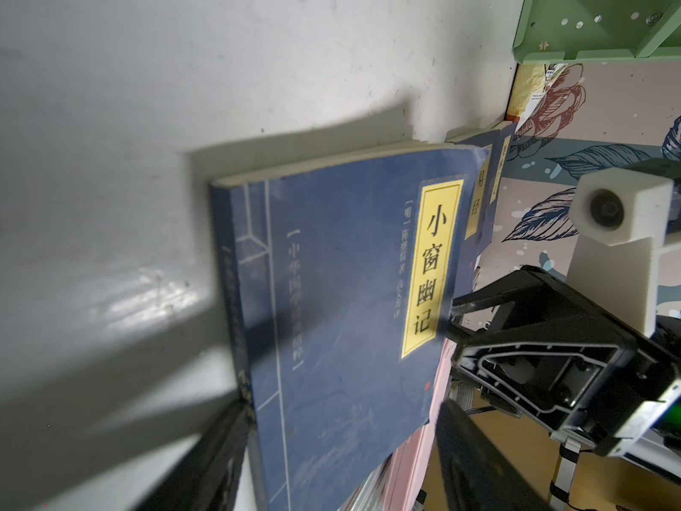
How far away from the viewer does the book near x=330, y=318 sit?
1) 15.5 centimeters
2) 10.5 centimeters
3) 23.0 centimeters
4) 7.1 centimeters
2)
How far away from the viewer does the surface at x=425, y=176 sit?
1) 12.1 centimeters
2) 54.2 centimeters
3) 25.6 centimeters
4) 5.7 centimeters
1)
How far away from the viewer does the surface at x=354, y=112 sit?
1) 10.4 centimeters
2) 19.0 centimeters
1)
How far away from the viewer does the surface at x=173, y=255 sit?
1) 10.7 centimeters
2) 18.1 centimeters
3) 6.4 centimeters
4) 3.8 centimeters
3)
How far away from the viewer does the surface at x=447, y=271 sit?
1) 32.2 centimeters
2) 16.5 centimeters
2)
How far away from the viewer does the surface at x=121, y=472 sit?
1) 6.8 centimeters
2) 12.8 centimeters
1)
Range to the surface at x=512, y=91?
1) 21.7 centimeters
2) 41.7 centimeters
2)
